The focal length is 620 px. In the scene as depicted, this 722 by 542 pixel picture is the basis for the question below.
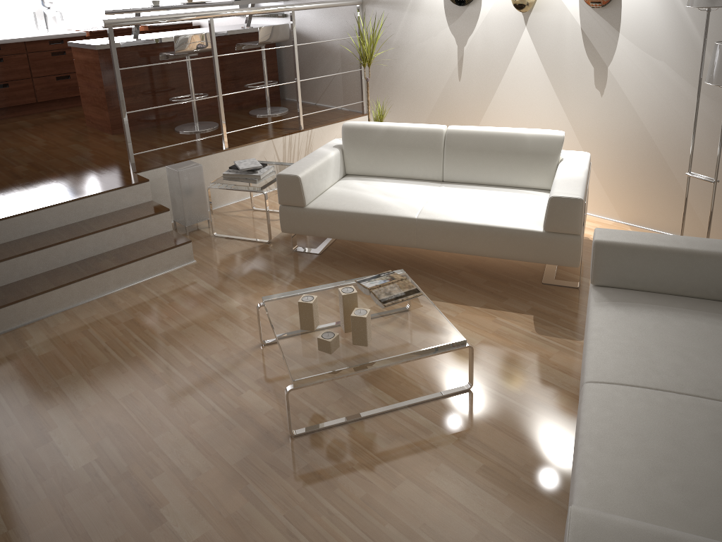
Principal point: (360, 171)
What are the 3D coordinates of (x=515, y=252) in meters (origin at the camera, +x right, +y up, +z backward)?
(0.83, -0.43, -3.31)

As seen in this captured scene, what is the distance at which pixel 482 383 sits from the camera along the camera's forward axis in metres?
2.66

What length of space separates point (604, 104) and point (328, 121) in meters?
2.41

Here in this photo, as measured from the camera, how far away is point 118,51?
5.39 metres

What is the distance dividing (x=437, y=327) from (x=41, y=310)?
2186 millimetres

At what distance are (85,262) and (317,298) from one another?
1.61m

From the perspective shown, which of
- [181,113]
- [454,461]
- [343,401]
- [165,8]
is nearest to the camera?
[454,461]

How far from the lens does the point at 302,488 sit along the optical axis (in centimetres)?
216

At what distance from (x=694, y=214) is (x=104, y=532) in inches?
140

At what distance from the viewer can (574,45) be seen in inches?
164

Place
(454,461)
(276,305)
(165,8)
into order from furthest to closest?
(165,8) > (276,305) > (454,461)

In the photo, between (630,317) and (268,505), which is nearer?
(268,505)

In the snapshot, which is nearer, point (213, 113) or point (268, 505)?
point (268, 505)

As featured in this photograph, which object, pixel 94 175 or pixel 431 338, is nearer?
pixel 431 338

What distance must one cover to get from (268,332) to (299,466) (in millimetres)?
941

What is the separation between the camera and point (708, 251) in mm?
2477

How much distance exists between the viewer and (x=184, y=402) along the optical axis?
2.63 meters

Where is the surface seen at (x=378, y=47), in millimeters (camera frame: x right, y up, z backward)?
(154, 1111, -5516)

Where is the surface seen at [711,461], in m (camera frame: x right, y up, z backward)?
(0.95, -0.78, -1.66)

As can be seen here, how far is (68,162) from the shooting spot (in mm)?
4674

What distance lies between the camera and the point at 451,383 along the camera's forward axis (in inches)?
105

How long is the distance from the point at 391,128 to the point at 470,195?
740 millimetres

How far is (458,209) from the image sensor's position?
11.6 feet
